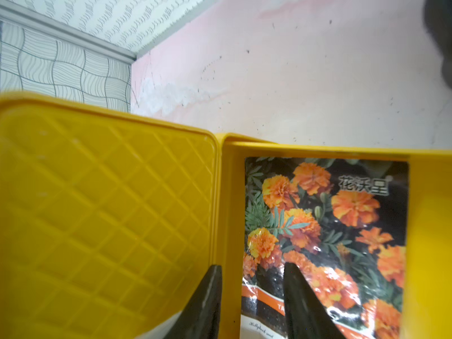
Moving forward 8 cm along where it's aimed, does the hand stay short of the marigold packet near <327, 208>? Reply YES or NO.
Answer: NO
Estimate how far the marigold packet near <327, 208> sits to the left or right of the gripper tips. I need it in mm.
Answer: right 51 mm
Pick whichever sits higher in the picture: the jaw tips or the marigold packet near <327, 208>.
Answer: the marigold packet near <327, 208>
